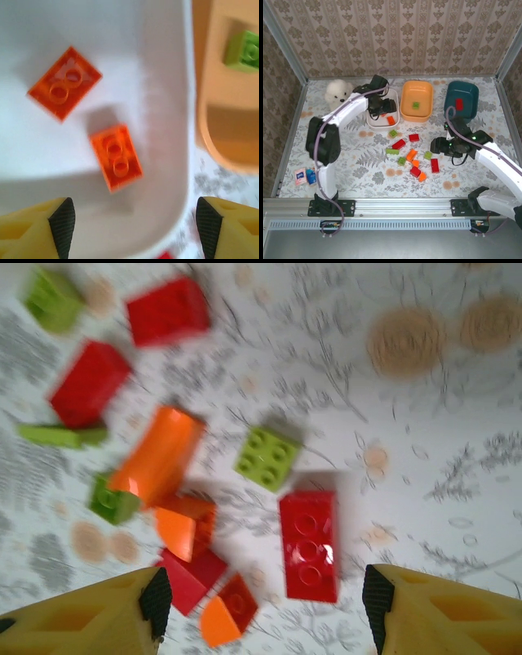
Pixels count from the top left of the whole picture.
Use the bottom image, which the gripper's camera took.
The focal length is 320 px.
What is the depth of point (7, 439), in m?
0.30
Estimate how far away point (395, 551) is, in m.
0.19
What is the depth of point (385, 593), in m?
0.08
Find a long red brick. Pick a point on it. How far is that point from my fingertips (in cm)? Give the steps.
Where the fingertips would meet: at (267, 579), depth ≈ 9.3 cm
Long red brick: at (307, 545), depth ≈ 18.6 cm
Forward = object depth - fingertip depth = 18.6 - 9.3 = 9.3 cm
Right of the fingertips ≈ 2.5 cm
Down from the fingertips ≈ 1.5 cm
Total distance = √(forward² + right² + down²) = √(9.3² + 2.5² + 1.5²) = 9.7 cm
